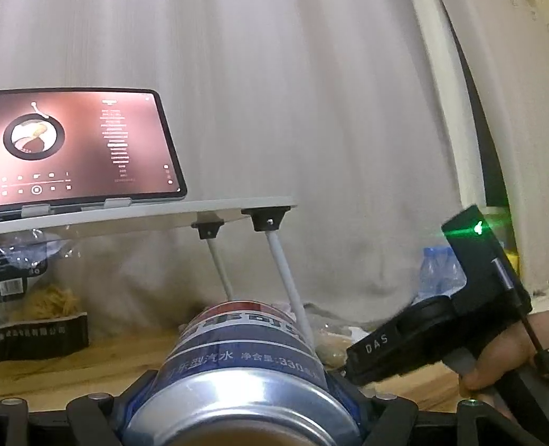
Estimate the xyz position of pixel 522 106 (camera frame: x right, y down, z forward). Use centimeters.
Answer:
(101.7, -51.3, 134.5)

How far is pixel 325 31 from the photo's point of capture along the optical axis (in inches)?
37.29

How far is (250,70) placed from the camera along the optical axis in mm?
845

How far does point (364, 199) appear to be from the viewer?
94.1 centimetres

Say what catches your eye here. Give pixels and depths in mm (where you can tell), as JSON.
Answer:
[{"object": "blue soda can", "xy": [241, 364]}, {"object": "small white stand", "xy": [93, 227]}, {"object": "lit tablet", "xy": [67, 152], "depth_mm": 381}]

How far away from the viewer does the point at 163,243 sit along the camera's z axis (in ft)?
2.46

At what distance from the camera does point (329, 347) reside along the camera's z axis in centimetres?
47.5

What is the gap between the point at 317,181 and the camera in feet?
2.92

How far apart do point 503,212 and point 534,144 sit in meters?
0.38

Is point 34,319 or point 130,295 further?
point 130,295

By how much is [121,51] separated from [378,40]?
691mm

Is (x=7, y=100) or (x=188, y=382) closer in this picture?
(x=188, y=382)

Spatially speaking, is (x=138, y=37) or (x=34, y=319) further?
(x=138, y=37)

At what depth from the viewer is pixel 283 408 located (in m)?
0.08

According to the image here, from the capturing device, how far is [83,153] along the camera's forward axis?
1.284 feet

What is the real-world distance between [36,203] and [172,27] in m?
0.60

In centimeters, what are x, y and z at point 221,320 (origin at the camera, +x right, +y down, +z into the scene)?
(-1.8, 3.2, 12.9)

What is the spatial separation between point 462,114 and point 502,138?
0.608 ft
